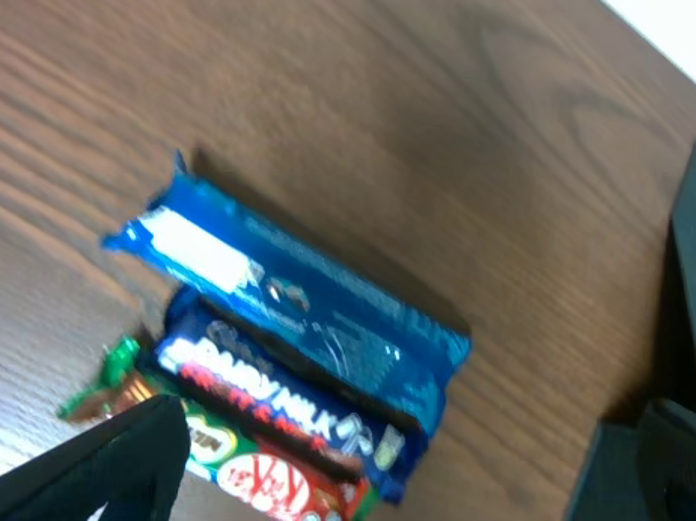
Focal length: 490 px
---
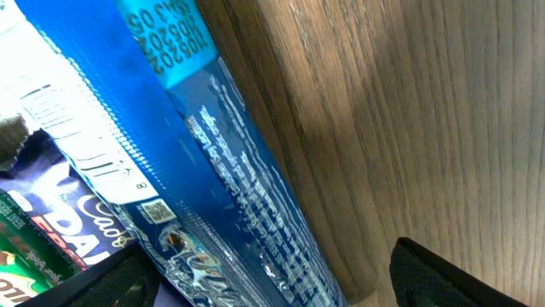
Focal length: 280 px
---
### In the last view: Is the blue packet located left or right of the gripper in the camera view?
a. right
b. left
b.

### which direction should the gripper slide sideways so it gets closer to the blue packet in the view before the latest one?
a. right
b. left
b.

